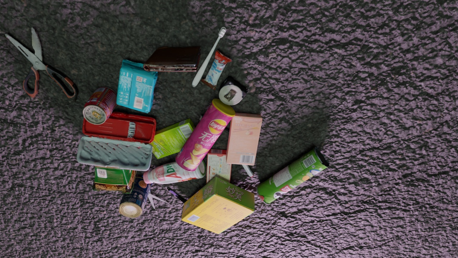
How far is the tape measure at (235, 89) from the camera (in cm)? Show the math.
Edges: (239, 82), (223, 103)
Physical size ≈ 6.9 cm
Size in the image = √((239 - 223)² + (103 - 82)²) = 26 px
Focal length ≈ 330 px
Depth = focal length · physical size / size in the image = 330 · 6.9 / 26 = 87.6 cm
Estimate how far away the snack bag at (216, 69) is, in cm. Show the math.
Edges: (224, 55), (206, 85)
Physical size ≈ 8.9 cm
Size in the image = √((224 - 206)² + (85 - 55)²) = 35 px
Depth = focal length · physical size / size in the image = 330 · 8.9 / 35 = 83.9 cm
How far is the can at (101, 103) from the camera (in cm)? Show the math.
Edges: (111, 88), (89, 122)
Physical size ≈ 10.7 cm
Size in the image = √((111 - 89)² + (122 - 88)²) = 40 px
Depth = focal length · physical size / size in the image = 330 · 10.7 / 40 = 88.3 cm
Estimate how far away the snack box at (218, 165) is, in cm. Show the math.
Edges: (211, 148), (211, 179)
Physical size ≈ 9.5 cm
Size in the image = 179 - 148 = 31 px
Depth = focal length · physical size / size in the image = 330 · 9.5 / 31 = 101.1 cm
